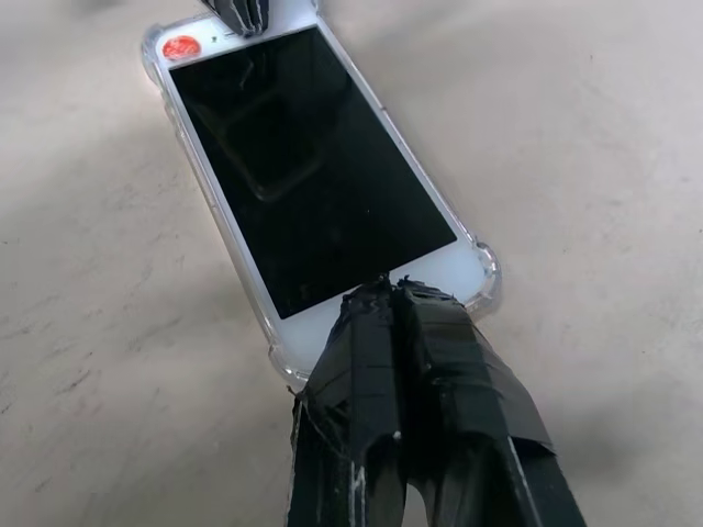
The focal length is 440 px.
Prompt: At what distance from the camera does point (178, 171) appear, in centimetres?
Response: 11.9 cm.

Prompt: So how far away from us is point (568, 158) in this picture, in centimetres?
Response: 12.3 cm.

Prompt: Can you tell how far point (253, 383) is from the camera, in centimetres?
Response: 9.6 cm.

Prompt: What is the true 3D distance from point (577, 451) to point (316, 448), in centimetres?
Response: 6.4 cm.

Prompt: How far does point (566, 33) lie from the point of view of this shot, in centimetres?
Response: 14.3 cm.

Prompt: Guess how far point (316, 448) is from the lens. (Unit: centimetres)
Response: 5.9 cm.

